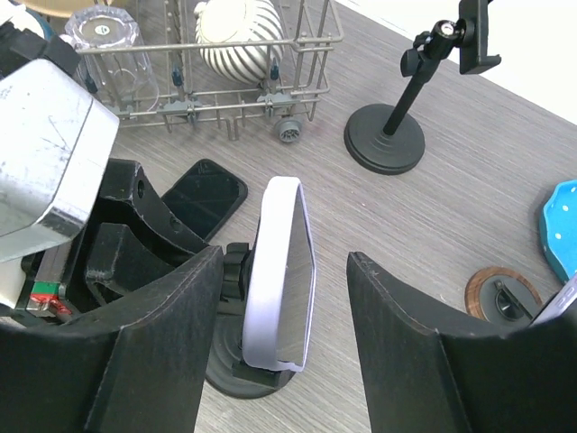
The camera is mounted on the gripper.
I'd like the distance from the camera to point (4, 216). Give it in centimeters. 8.0 centimeters.
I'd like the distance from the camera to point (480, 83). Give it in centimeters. 56.0 centimeters.
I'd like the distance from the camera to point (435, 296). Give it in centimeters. 40.2 centimeters.
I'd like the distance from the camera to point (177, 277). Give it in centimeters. 10.7 centimeters.
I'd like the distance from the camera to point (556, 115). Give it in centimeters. 55.0 centimeters.
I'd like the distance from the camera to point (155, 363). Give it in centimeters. 7.8 centimeters.
